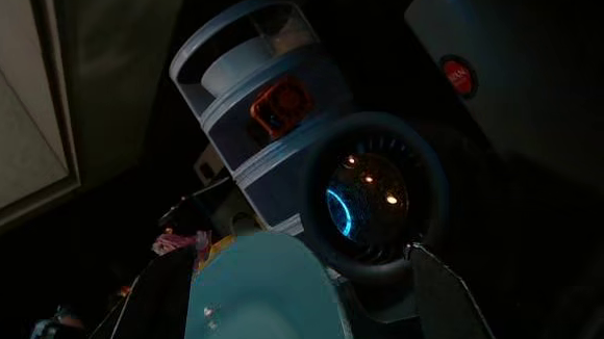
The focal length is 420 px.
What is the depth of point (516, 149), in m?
0.402
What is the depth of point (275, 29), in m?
0.598
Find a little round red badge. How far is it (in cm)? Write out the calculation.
Pixel: (457, 75)
Edges: (447, 56), (472, 93)
Size in the image = √((472 − 447)² + (93 − 56)²) = 45 px
Physical size ≈ 4.4 cm
Distance = focal length × physical size / size in the image = 420 × 4.4 / 45 = 41.1 cm
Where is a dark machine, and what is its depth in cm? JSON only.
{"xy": [522, 69], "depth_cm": 37.3}
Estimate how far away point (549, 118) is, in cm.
37.6
